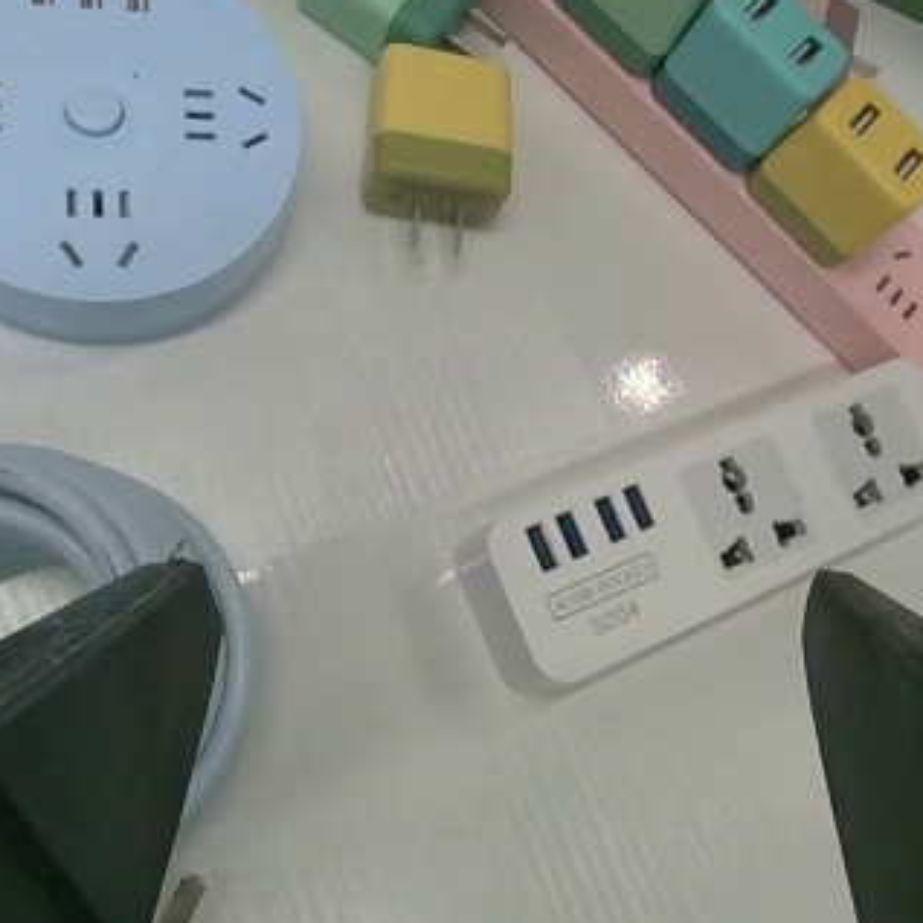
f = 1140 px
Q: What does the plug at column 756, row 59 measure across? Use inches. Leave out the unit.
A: 1.9
